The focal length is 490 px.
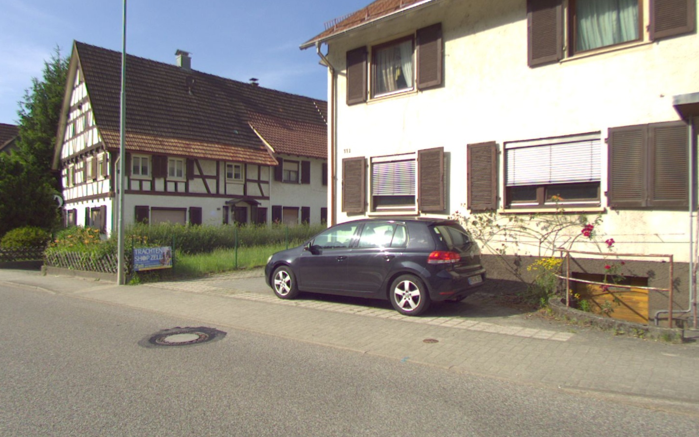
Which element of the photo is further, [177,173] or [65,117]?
[65,117]

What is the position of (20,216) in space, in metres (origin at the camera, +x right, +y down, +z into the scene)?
(-13.74, -0.08, 18.98)

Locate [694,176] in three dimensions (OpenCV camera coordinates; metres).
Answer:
(4.89, -0.59, 7.50)

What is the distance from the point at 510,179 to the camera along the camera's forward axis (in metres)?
9.40

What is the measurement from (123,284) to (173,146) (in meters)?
12.5

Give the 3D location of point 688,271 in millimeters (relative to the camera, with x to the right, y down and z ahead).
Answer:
(4965, 763, 7745)

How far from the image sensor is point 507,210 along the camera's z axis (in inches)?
372

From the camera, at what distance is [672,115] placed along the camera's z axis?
7.90 metres

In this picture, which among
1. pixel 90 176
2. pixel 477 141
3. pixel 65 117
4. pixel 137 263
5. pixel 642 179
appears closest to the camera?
pixel 642 179

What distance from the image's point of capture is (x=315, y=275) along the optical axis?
8.48 m

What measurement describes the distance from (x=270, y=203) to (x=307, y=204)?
260cm

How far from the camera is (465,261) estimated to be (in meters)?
7.48

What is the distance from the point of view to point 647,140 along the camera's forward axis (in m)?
8.03

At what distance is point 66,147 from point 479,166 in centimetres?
2372

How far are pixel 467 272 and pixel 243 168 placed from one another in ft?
63.0

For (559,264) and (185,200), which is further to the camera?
(185,200)

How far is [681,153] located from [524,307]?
10.3 ft

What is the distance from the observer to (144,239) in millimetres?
15550

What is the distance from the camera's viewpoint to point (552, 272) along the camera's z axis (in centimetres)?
851

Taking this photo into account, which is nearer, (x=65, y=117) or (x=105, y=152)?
(x=105, y=152)

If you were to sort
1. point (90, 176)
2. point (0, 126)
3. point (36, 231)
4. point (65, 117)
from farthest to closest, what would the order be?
point (0, 126) → point (65, 117) → point (90, 176) → point (36, 231)

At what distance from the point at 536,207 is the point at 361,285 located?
12.0 feet

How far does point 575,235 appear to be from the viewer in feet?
28.4
